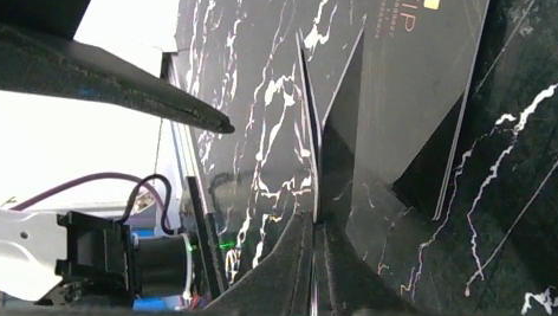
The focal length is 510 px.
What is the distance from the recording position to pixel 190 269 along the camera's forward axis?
1.725 feet

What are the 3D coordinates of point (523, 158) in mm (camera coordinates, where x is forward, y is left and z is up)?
(143, -71, 0)

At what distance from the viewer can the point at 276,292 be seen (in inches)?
3.39

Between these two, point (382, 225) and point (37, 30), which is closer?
point (37, 30)

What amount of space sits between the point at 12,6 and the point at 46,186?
2.375 ft

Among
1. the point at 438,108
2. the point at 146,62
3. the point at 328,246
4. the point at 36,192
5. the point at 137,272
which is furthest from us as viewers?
the point at 36,192

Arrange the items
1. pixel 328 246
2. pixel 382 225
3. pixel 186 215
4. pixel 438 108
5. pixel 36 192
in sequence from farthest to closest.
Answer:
1. pixel 36 192
2. pixel 186 215
3. pixel 382 225
4. pixel 438 108
5. pixel 328 246

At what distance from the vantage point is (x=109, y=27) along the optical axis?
0.676 metres

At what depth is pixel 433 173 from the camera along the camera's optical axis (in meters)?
0.179

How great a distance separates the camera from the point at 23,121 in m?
0.745

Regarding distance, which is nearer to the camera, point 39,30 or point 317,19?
point 39,30

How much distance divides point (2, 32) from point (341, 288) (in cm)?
12.6

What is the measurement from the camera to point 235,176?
42.7 cm

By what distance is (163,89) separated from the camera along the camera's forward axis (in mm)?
178

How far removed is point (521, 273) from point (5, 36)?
16.4 centimetres

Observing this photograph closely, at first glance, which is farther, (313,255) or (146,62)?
(146,62)

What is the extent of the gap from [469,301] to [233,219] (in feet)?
0.941

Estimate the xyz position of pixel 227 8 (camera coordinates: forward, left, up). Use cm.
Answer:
(44.5, 4.3, 12.8)

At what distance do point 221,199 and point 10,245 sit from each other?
0.171m

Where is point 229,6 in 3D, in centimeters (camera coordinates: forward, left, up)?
(43.9, 4.1, 12.9)

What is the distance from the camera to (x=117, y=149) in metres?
0.827

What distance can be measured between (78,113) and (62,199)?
5.59 inches

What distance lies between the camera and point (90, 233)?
0.482 meters
